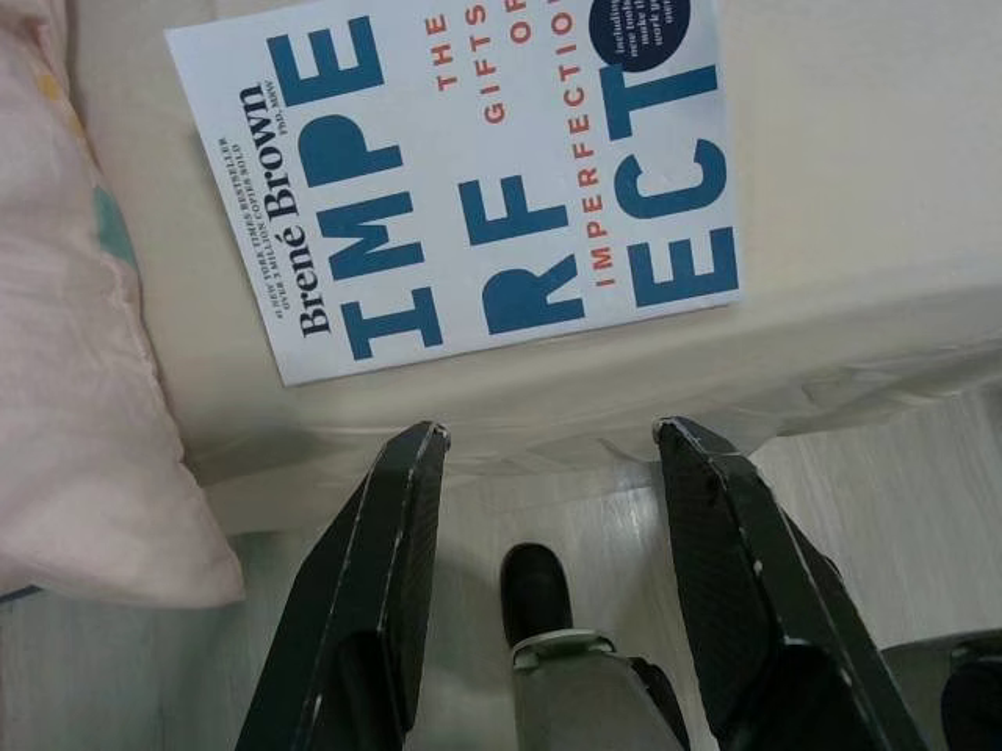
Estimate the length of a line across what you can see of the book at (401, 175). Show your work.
Real size ~ 20.3 cm
Edge pixels: (226, 208), (724, 116)
Apparent size = sqrt((724 - 226)**2 + (208 - 116)**2) = 506 px
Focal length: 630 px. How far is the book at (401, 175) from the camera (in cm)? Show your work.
Depth = focal length * real size / apparent size = 630 * 20.3 / 506 = 25.3 cm
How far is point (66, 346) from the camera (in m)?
0.247
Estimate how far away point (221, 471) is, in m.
0.314
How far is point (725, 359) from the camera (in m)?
0.281
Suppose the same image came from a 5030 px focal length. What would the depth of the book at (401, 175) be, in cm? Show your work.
Depth = focal length * real size / apparent size = 5030 * 20.3 / 506 = 201.8 cm
